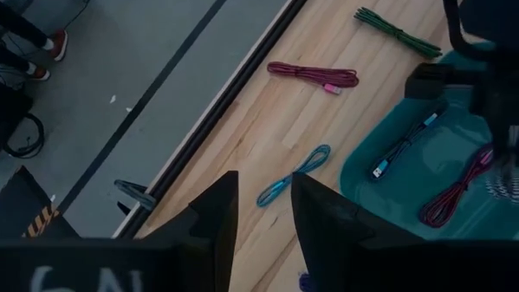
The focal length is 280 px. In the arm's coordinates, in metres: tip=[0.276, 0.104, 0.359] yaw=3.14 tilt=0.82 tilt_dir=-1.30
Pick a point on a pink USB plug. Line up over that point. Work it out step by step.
Pink USB plug: at (331, 88)
Where the gripper would land: (319, 247)
Offset right in the image ≈ 0.054 m
Offset up in the image ≈ 0.266 m
Image right, in the arm's axes = (cos(yaw), sin(yaw)) = (cos(3.14), sin(3.14)) = (-1.000, 0.002)
Image up, in the arm's axes = (-sin(yaw), cos(yaw)) = (-0.002, -1.000)
Move = offset right × image right + offset up × image up = 0.054 × (-1.000, 0.002) + 0.266 × (-0.002, -1.000) = (-0.055, -0.266) m
Target = tip + move = (0.276, 0.104) + (-0.055, -0.266) = (0.221, -0.162) m
Distance to move = √((-0.055)² + (-0.266)²) = 0.272 m
Lined up to begin with (within 0.02 m)? 0.272 ≥ 0.02, so no
